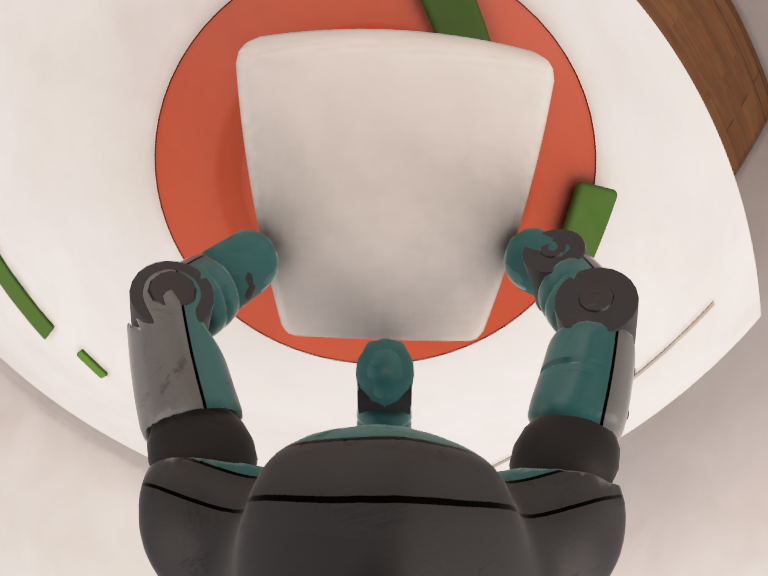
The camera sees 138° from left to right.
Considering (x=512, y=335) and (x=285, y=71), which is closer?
(x=285, y=71)

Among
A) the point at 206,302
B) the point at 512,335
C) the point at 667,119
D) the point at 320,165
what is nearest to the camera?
the point at 206,302

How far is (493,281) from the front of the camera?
124 mm

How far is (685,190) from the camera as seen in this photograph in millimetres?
189

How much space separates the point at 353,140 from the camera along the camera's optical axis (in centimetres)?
8.8

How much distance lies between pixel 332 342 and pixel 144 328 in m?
0.22

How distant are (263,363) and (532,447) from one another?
32.5 centimetres

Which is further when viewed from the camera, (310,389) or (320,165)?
(310,389)

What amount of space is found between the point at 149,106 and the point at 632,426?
33.86 inches

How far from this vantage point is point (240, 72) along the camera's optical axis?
7.3 cm

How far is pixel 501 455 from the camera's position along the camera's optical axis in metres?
0.49

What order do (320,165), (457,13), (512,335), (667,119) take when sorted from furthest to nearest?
(512,335)
(667,119)
(457,13)
(320,165)

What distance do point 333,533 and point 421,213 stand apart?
96mm

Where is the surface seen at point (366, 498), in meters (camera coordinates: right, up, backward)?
(-0.002, -0.019, -0.025)

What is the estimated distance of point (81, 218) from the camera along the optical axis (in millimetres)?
214

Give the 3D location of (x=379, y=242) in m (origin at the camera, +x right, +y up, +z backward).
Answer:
(-0.002, 0.016, -0.112)

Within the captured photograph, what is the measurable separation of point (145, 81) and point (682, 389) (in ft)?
2.84

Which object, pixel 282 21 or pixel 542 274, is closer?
pixel 542 274

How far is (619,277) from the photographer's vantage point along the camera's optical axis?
0.07m

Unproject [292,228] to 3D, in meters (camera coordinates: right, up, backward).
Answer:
(-0.032, 0.021, -0.108)

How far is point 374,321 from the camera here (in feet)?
0.46

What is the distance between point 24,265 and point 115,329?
0.20 metres

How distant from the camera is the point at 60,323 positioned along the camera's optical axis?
0.32 metres
